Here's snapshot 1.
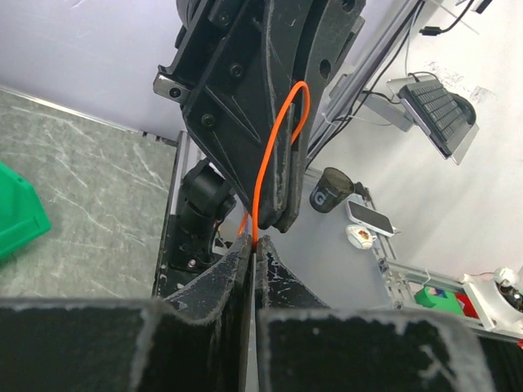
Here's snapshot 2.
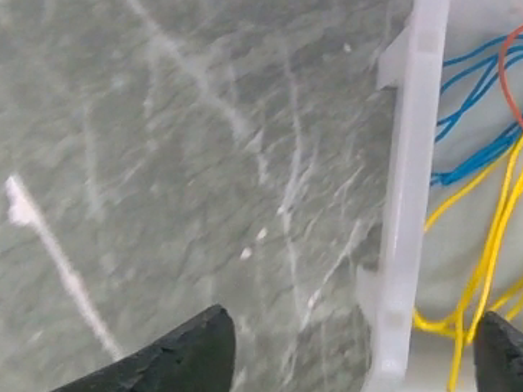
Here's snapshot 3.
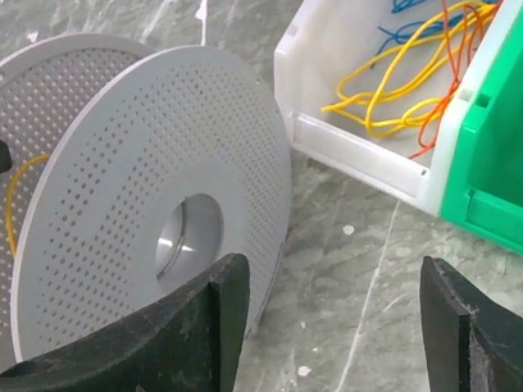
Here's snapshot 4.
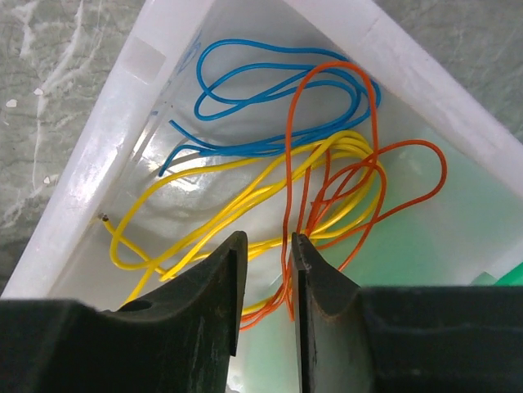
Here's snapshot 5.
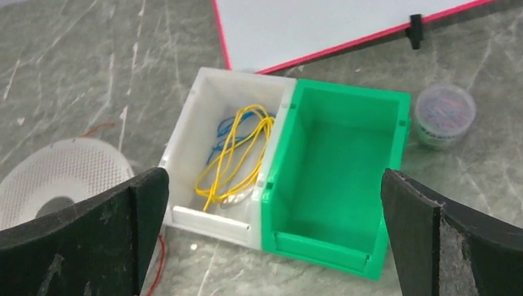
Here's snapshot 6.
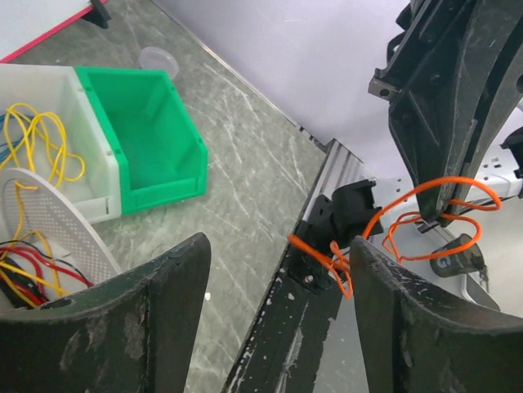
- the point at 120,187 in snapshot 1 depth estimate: 0.647 m
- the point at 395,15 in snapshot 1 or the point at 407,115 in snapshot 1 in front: the point at 395,15 in snapshot 1
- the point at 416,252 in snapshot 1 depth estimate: 1.446 m
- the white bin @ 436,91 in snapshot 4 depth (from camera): 0.075 m
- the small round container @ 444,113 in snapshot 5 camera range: 0.372 m
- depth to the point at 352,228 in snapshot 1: 0.863 m
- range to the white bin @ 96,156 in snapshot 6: 0.420 m
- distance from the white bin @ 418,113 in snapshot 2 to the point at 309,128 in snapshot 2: 0.084 m
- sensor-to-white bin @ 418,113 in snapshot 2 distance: 0.191 m
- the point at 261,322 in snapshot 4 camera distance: 0.193 m
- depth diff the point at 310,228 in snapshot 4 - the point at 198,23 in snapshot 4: 0.102 m
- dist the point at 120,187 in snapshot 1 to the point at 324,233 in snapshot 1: 0.451 m
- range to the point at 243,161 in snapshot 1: 0.167 m
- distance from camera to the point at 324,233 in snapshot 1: 0.823 m
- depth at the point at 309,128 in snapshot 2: 0.271 m
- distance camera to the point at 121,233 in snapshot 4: 0.176 m
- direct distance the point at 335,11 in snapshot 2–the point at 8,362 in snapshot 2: 0.203 m
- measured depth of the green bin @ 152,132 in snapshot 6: 0.553 m
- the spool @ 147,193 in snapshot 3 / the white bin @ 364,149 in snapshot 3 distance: 0.134 m
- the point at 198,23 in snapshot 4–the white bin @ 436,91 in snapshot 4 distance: 0.052 m
